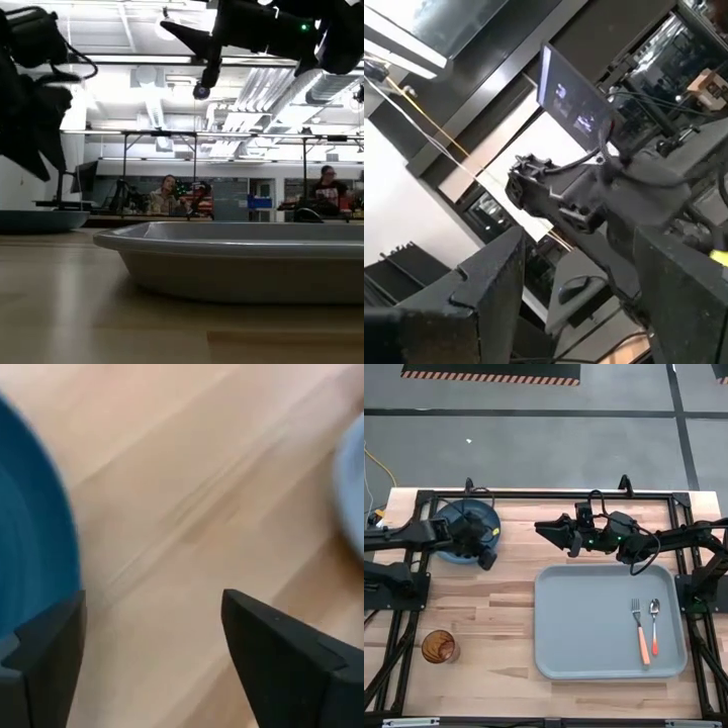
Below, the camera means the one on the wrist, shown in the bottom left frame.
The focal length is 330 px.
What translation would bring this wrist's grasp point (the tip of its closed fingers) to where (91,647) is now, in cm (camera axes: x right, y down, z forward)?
(-4.4, 3.8, 7.0)

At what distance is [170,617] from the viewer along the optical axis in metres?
0.201

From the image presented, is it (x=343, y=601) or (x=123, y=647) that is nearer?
(x=123, y=647)

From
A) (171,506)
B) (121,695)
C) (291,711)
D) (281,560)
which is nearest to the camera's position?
(291,711)

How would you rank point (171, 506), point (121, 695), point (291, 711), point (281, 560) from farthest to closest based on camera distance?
point (281, 560), point (171, 506), point (121, 695), point (291, 711)

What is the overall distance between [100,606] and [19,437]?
0.106 metres

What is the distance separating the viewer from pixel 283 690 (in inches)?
3.04

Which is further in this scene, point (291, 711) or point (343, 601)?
point (343, 601)

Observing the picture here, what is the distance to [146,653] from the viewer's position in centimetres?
19.2

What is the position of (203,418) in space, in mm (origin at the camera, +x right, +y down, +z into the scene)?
(14, -89, 234)

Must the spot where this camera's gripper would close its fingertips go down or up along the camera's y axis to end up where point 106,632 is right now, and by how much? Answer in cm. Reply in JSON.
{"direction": "down", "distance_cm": 3.0}

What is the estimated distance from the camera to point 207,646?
207mm

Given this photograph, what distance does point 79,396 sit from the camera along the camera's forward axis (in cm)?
20.1

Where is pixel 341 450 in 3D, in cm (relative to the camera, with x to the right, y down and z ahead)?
(10.8, -6.6, 24.5)

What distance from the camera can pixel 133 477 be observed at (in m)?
0.206

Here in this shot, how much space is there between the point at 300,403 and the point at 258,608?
0.227 meters

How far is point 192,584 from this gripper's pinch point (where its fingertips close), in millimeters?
101

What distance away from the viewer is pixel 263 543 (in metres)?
0.235

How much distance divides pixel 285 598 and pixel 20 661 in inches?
8.06

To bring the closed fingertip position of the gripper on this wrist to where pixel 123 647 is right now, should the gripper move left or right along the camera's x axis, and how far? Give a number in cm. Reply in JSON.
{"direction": "left", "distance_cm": 2.6}

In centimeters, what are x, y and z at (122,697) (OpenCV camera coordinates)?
(-3.4, 8.6, 18.2)

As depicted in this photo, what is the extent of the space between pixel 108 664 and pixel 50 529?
8.4cm

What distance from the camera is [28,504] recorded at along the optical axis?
17.3 centimetres

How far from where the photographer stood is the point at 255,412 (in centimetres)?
25.2

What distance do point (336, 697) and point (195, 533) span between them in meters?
0.159

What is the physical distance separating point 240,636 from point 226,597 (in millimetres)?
15
